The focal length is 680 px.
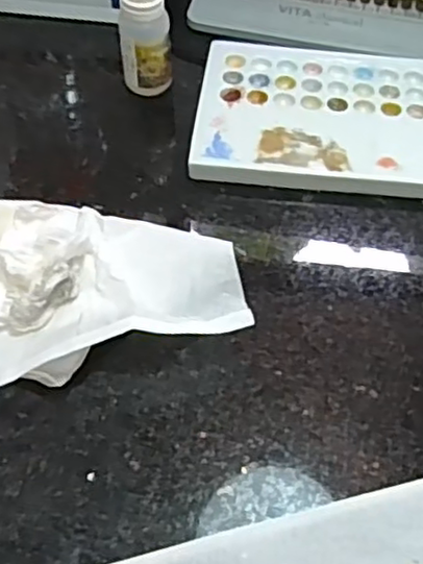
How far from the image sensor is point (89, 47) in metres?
0.383

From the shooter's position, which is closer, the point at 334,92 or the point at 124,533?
the point at 124,533

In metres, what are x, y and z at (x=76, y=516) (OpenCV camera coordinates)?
(-0.046, 0.080, 0.242)

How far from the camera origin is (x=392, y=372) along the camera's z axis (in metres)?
0.271

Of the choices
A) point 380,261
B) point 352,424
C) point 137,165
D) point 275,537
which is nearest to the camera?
point 275,537

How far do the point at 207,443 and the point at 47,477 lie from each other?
5.7 centimetres

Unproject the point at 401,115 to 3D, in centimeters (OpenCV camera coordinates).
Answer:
(9.7, -8.5, 34.1)

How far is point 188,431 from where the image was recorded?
0.259 m

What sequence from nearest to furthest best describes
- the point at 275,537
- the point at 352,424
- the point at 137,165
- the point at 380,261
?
the point at 275,537 < the point at 352,424 < the point at 380,261 < the point at 137,165

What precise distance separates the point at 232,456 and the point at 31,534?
7.3cm

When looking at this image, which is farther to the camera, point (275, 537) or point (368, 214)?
point (368, 214)

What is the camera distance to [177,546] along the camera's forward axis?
23.4cm

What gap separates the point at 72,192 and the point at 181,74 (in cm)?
10.1

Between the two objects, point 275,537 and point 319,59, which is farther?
point 319,59

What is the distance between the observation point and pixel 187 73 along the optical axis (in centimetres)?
37.9

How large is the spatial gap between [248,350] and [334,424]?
0.148ft

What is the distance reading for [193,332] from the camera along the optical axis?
25.6 centimetres

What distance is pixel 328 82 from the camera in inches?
13.90

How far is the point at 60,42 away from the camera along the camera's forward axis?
0.384m

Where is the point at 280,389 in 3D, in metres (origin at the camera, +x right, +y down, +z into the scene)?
(0.027, 0.042, 0.268)

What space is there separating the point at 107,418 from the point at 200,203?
0.362 ft

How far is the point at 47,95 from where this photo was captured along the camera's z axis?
0.364 metres
